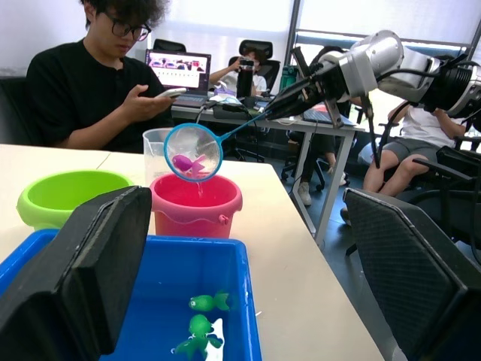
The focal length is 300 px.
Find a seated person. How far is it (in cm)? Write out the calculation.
Position in the image: (98, 83)
Opposite edges: (26, 76), (157, 76)
Span in pixels = 157 − 26 = 131 px
Actual span ≈ 41.0 cm
Distance from the camera = focal length × actual span ÷ span in pixels = 300 × 41.0 ÷ 131 = 93.9 cm
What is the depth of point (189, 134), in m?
0.359
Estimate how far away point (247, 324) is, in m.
0.204
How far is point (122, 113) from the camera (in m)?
0.906
